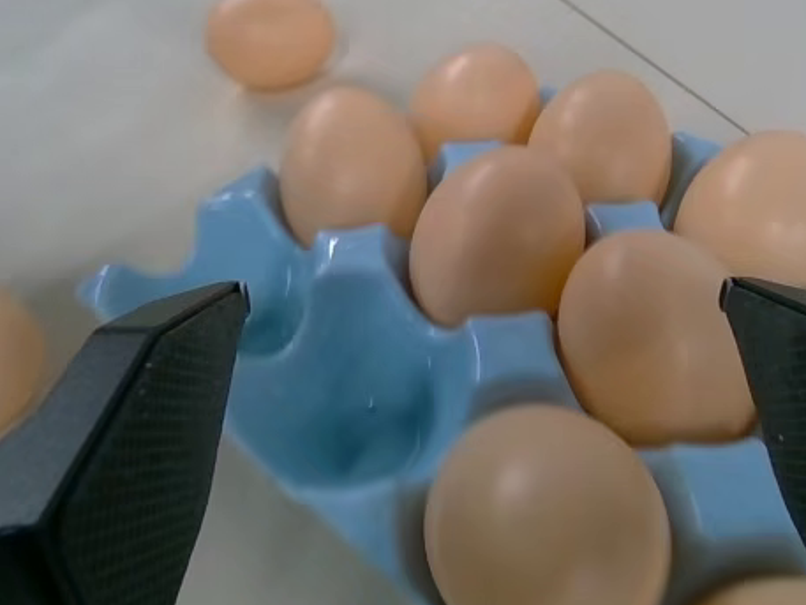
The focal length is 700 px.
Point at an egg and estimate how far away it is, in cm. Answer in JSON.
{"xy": [545, 524], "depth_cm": 10.6}
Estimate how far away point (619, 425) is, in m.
0.13
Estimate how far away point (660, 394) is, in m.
0.13
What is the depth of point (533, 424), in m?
0.12
